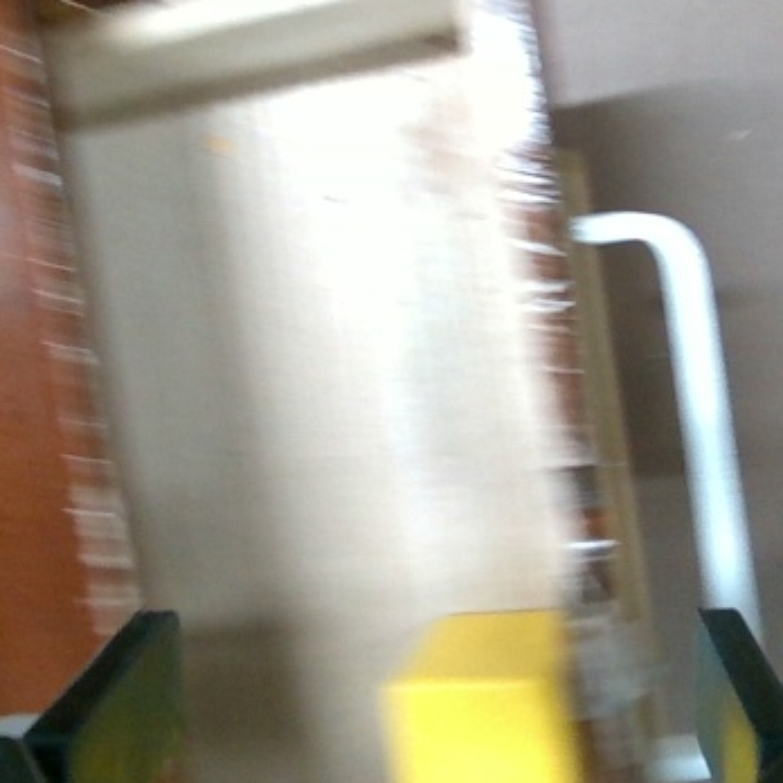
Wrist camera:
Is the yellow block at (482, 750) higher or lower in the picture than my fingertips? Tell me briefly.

The yellow block at (482, 750) is lower in the picture.

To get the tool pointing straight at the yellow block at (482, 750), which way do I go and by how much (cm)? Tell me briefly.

Move the gripper 0.8 cm right and 5.5 cm down.

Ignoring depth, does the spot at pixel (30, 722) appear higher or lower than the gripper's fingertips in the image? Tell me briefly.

The spot at pixel (30, 722) is lower in the image.

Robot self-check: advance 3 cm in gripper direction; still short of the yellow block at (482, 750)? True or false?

True

